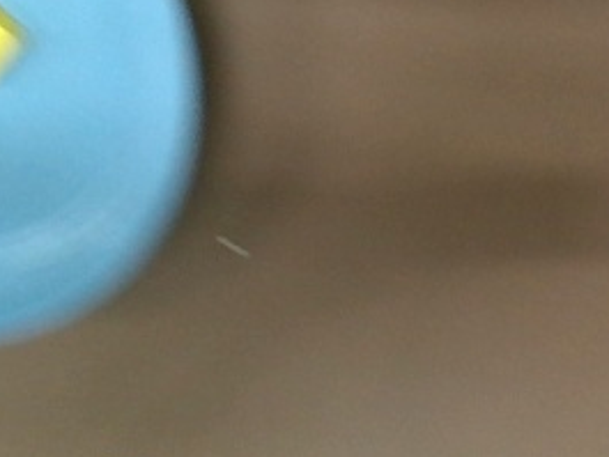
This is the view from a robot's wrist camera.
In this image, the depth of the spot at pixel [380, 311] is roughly 33 cm.
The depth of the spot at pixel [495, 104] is 28 cm.
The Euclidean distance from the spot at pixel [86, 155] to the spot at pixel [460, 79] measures 12 cm.
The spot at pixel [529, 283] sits 31 cm from the camera.
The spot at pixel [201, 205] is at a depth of 32 cm.
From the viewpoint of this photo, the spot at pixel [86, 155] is 30 cm away.
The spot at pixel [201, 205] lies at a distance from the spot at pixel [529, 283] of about 12 cm.
